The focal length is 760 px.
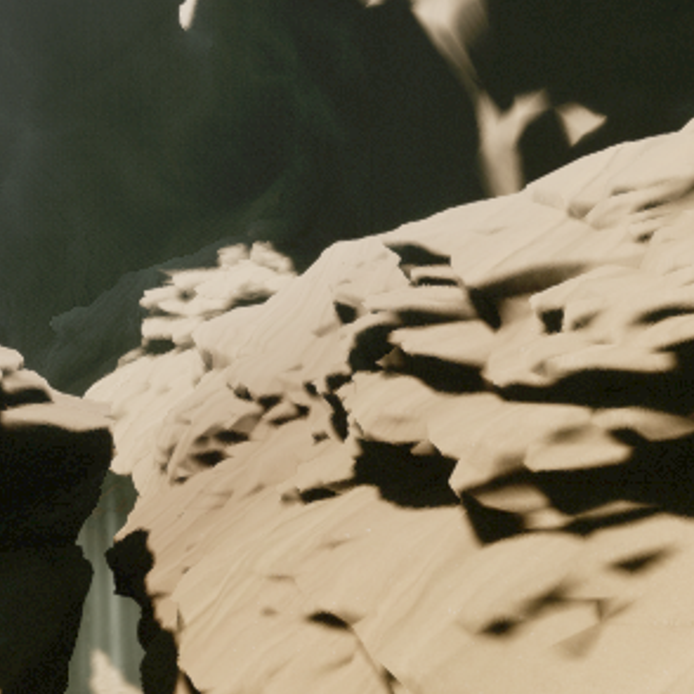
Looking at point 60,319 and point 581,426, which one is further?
point 60,319

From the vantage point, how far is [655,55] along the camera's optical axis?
960 inches

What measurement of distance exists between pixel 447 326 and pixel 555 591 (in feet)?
16.2

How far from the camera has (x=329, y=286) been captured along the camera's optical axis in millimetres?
19654

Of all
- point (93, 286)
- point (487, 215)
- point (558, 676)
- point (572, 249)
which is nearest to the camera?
point (558, 676)

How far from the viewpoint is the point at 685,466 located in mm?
8373

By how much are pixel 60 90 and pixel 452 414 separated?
44.1 meters

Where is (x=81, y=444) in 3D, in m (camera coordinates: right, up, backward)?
(-4.31, -1.58, -11.61)

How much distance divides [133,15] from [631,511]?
44530 millimetres

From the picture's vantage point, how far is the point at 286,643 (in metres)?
8.63

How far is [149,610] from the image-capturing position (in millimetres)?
13362

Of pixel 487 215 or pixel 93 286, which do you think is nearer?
pixel 487 215

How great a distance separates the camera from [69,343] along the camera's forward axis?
4022 centimetres

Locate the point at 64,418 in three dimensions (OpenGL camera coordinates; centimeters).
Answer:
(-437, -111, -1111)

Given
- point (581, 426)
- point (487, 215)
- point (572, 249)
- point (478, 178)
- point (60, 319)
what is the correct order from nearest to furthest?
point (581, 426) → point (572, 249) → point (487, 215) → point (478, 178) → point (60, 319)

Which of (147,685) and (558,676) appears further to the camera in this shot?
(147,685)

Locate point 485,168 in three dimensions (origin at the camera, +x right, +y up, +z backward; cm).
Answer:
(386, 506, -2466)

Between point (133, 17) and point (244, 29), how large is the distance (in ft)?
42.6

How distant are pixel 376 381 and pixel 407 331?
0.86 meters

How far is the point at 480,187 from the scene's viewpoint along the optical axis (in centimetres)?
2474

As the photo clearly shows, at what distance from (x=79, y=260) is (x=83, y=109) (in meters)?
10.2

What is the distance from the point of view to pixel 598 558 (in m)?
7.59

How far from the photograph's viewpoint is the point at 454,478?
8654 mm
